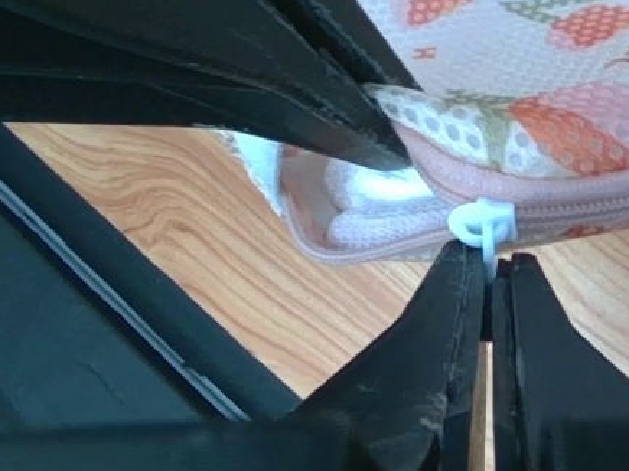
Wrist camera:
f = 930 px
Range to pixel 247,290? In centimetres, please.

~33.7 centimetres

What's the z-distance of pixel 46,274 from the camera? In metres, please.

~0.391 metres

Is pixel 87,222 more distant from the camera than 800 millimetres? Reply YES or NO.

NO

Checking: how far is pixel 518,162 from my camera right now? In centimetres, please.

~13.3 centimetres

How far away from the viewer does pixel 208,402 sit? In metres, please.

~0.345 metres

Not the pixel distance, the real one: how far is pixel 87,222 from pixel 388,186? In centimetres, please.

~25.5 centimetres

